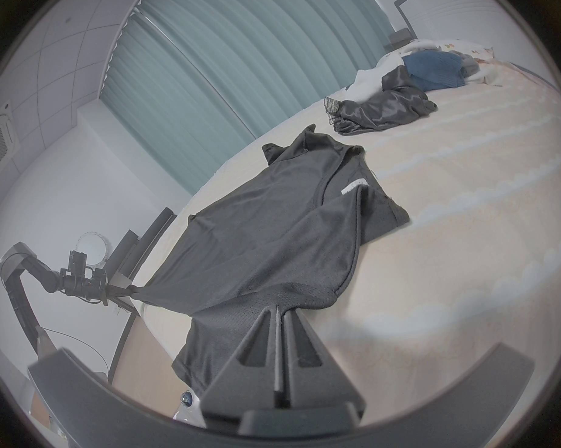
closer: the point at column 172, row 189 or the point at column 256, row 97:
The point at column 256, row 97
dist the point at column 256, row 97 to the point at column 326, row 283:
1709 mm
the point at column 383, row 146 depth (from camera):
191 mm
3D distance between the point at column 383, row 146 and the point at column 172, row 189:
2832 mm
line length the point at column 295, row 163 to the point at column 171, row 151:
2425 mm
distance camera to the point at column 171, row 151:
1870 mm
